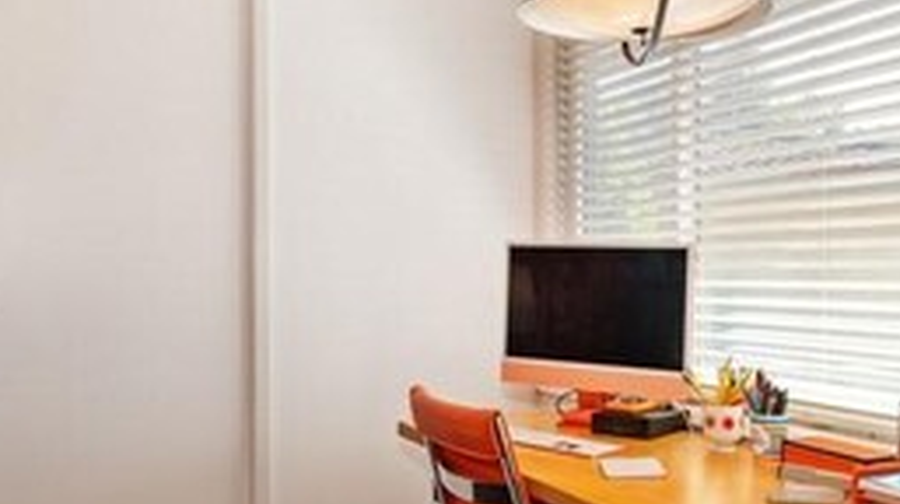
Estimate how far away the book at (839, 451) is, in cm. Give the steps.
Opposite edges: (783, 439), (897, 462)
Physical size ≈ 22.2 cm
Apparent size = √((897 - 783)² + (462 - 439)²) = 116 px
Focal length ≈ 1040 px
Distance from the camera = focal length × physical size / apparent size = 1040 × 22.2 / 116 = 199.0 cm
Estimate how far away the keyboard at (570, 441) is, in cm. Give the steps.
Opposite edges: (509, 433), (617, 451)
Physical size ≈ 25.1 cm
Apparent size = √((617 - 509)² + (451 - 433)²) = 109 px
Distance from the camera = focal length × physical size / apparent size = 1040 × 25.1 / 109 = 239.5 cm
